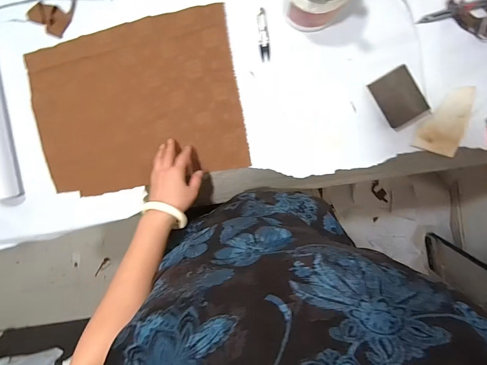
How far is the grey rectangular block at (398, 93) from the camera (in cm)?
58.2
